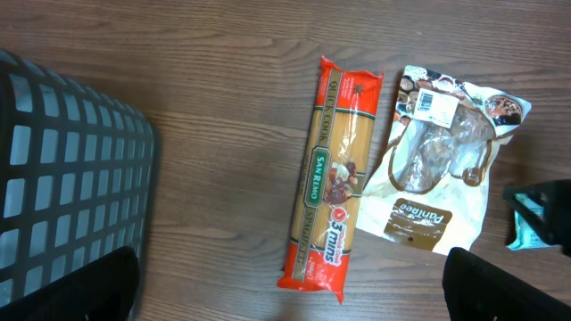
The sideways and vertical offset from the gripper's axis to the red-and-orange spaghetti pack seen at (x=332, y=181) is 5.7 cm right and 11.3 cm down.
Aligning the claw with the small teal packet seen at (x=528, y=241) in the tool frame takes 31.3 cm right and 18.4 cm down.
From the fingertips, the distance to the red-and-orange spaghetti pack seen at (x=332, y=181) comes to 28.0 cm.
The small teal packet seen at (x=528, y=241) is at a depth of 37.2 cm.
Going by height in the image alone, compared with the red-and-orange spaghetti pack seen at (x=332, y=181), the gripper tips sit lower.
